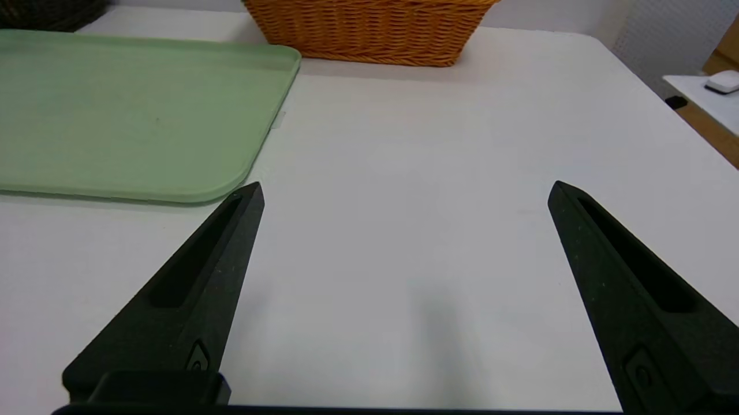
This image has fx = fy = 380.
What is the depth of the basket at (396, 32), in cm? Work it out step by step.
Physical size ≈ 23.3 cm
Edge pixels: (263, 33), (471, 33)
Size in pixels = 471 − 263 = 208 px
Depth = focal length × physical size / size in pixels = 380 × 23.3 / 208 = 42.6 cm
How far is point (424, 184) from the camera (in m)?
0.276
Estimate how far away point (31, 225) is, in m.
0.236
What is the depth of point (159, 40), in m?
0.439
